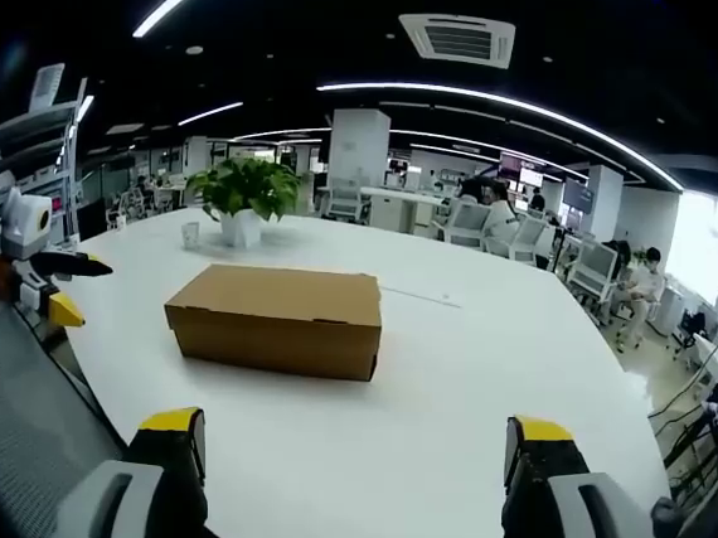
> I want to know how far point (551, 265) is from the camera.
302.1 centimeters
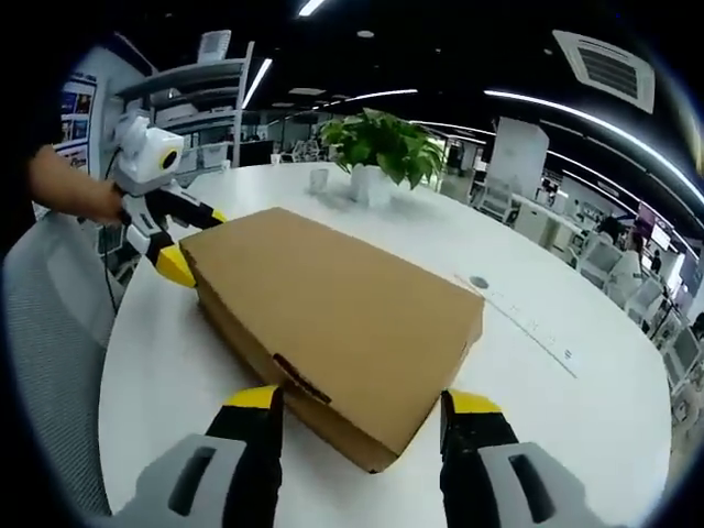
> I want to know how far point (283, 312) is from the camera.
13.8 centimeters
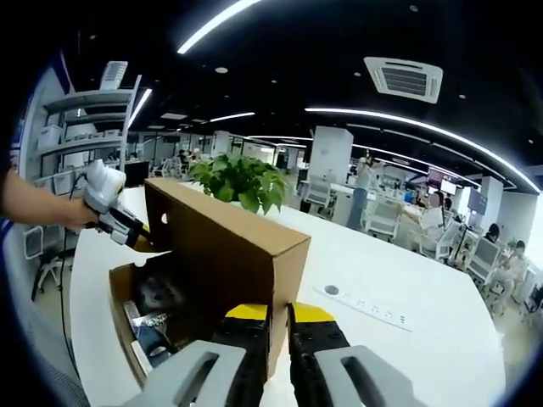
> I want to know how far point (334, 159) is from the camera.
530.3 centimeters
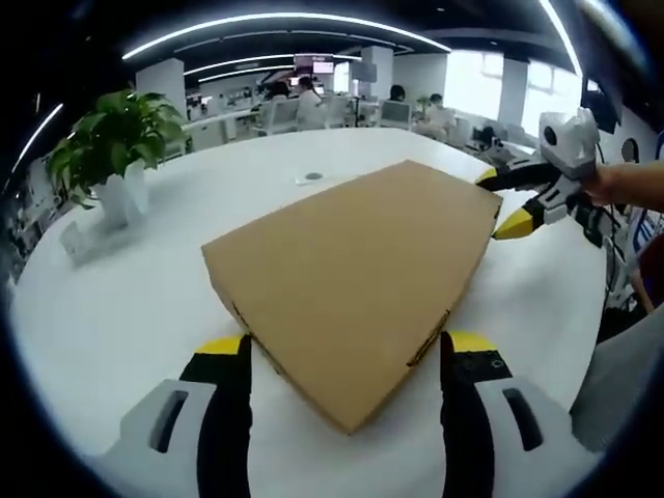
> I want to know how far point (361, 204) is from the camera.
17.6 centimeters
